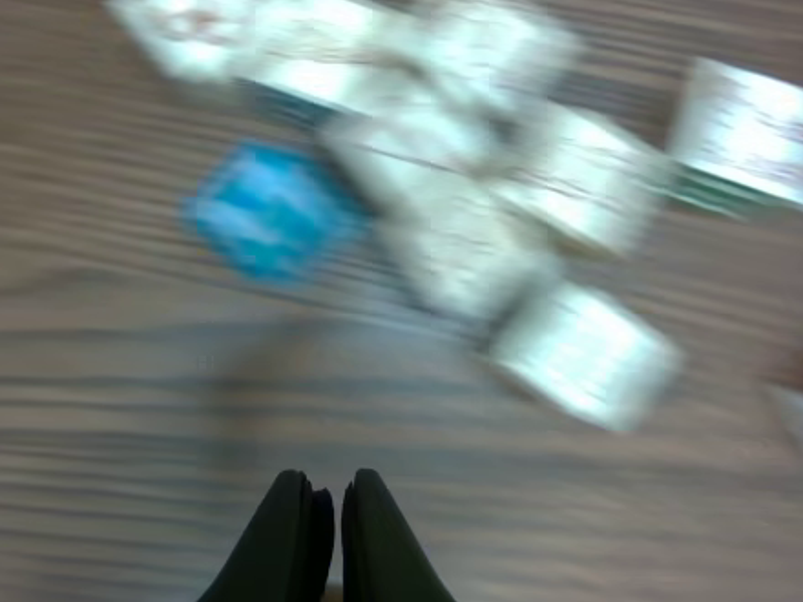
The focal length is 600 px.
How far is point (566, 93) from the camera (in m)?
0.19
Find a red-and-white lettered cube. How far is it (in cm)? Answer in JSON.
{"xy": [490, 46], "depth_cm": 16.0}
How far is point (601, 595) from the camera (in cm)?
18.8
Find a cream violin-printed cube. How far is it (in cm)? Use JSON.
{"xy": [575, 352], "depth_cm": 16.1}
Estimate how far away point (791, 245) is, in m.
0.19
